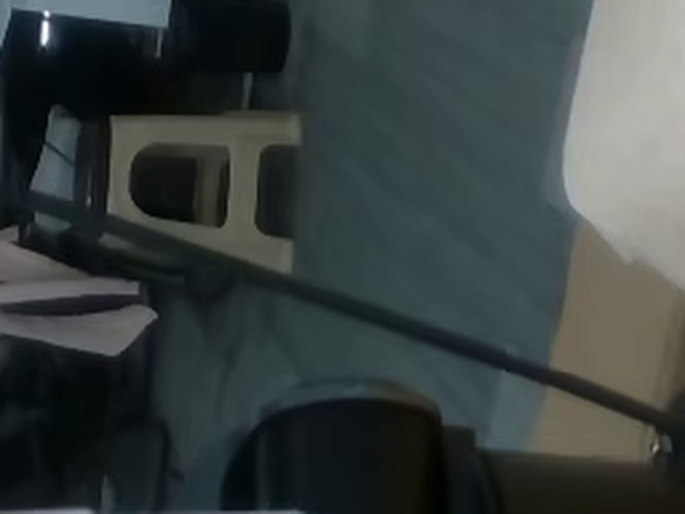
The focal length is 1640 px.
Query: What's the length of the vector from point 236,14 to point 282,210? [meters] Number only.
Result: 0.42
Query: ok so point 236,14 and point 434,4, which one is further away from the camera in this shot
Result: point 236,14
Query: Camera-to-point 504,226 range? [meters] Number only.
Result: 2.50
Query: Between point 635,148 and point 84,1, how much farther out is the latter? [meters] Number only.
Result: 2.77
